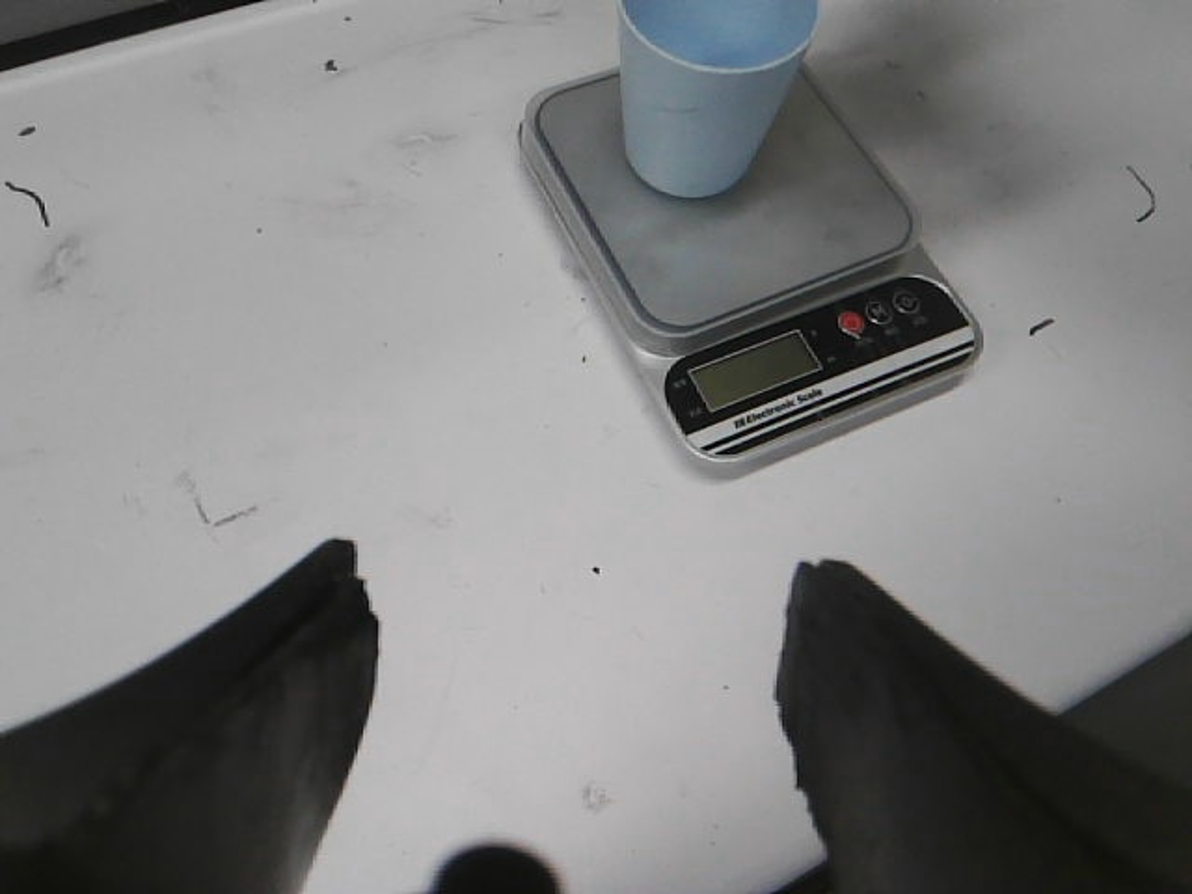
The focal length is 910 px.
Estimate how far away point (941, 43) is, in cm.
51.4
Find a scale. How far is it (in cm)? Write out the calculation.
Pixel: (785, 311)
Edges: (609, 313), (879, 167)
Apparent size = sqrt((879 - 609)**2 + (313 - 167)**2) = 307 px
Actual size ~ 14.3 cm
Depth = focal length * actual size / apparent size = 910 * 14.3 / 307 = 42.4 cm
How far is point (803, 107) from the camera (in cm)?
43.3
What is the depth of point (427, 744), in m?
0.325
